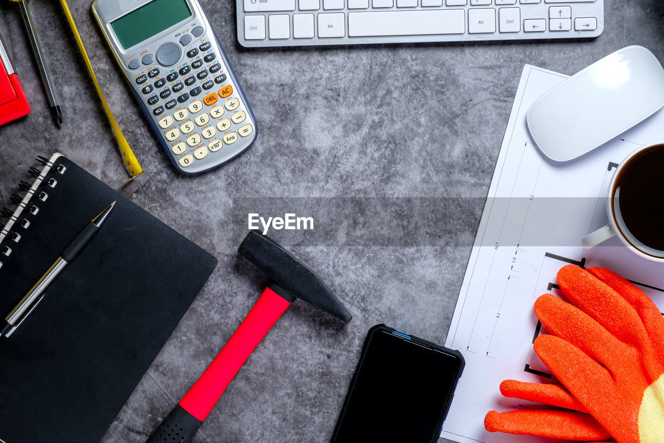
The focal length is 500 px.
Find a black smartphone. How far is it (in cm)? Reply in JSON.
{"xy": [399, 390], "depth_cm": 38.9}
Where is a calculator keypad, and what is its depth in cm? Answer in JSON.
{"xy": [189, 109], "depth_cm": 38.4}
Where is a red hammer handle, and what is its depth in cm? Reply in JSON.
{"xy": [234, 354], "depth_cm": 38.3}
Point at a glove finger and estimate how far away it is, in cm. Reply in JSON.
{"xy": [547, 424], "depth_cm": 38.0}
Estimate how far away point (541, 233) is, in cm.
39.6
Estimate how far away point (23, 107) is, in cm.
38.8
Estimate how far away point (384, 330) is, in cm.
39.1
